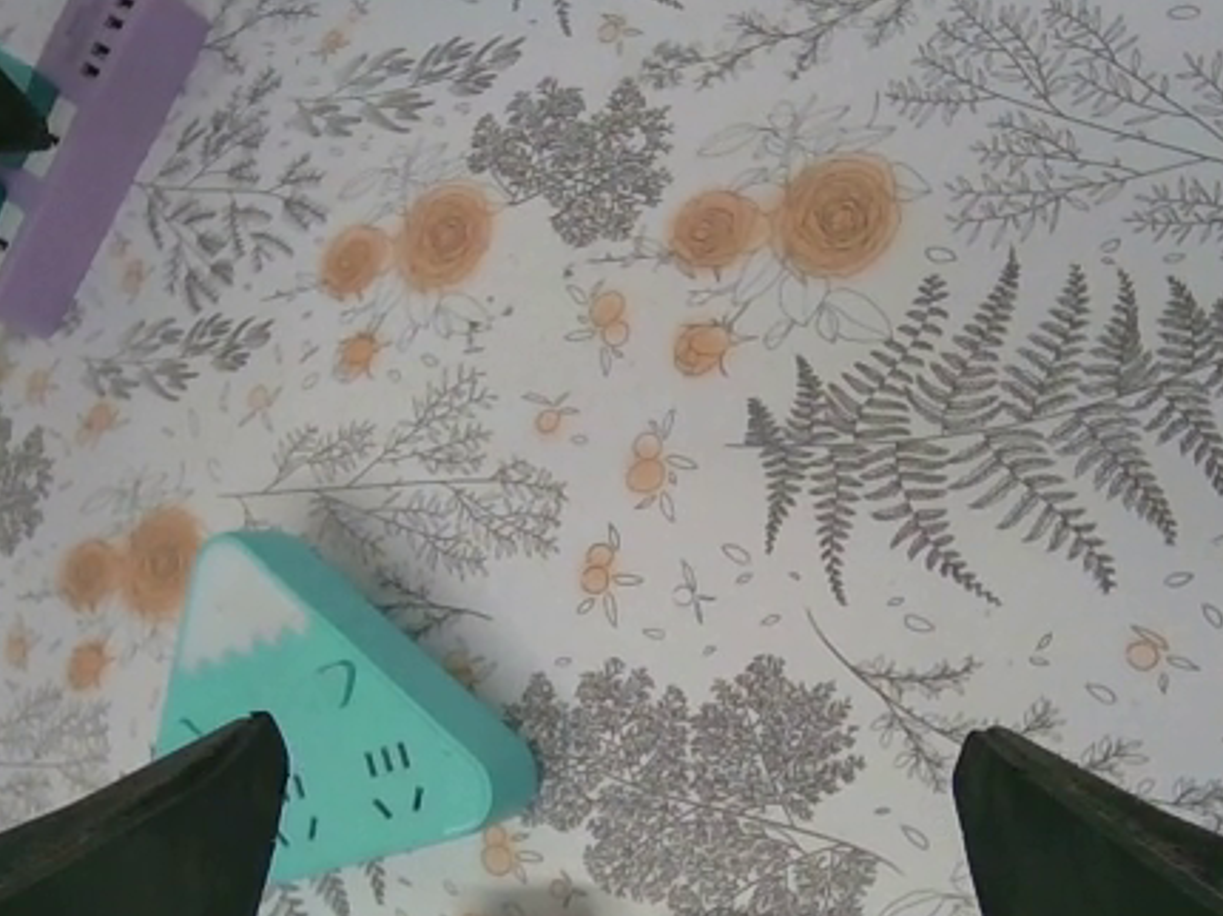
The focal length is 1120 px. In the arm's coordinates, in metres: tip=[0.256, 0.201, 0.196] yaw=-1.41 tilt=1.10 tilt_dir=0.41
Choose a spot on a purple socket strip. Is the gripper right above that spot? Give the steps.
Purple socket strip: pixel (120, 55)
Spot straight below the gripper: (919, 780)
Offset right in the picture ~ -0.304 m
Offset up in the picture ~ 0.298 m
Picture right, in the arm's axes = (cos(yaw), sin(yaw)) = (cos(-1.41), sin(-1.41)) = (0.160, -0.987)
Picture up, in the arm's axes = (-sin(yaw), cos(yaw)) = (0.987, 0.160)
Move = offset right * picture right + offset up * picture up = -0.304 * (0.160, -0.987) + 0.298 * (0.987, 0.160) = (0.245, 0.348) m
New position = tip + move = (0.256, 0.201) + (0.245, 0.348) = (0.501, 0.549) m
Distance to move = sqrt(0.245**2 + 0.348**2) = 0.426 m
Lined up (within 0.02 m)? 0.426 >= 0.02, so no
